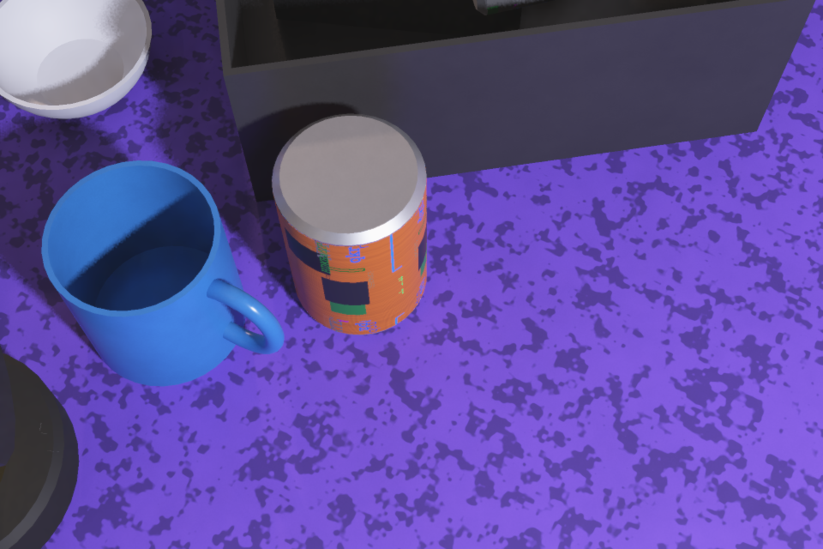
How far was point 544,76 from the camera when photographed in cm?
59.9

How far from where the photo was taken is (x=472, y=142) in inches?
25.36

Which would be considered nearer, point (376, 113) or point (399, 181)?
point (399, 181)

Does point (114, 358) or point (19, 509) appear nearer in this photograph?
point (19, 509)

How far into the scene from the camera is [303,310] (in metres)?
0.632

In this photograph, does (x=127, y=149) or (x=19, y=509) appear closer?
(x=19, y=509)

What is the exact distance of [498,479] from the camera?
58.6 centimetres

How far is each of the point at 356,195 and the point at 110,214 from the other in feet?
0.482

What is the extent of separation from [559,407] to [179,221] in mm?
227

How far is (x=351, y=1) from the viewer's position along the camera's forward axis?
69.7cm

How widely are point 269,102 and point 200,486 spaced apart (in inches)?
7.88

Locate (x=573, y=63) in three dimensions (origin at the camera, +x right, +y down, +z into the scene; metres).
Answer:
(0.084, -0.110, 0.592)

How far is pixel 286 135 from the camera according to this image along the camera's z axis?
0.610 m

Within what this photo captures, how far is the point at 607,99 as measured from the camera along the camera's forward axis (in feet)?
2.055

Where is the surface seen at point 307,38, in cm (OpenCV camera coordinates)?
(-6.5, -14.8, 71.4)

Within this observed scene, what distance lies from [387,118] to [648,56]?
141 millimetres

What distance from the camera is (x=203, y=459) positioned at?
593 millimetres
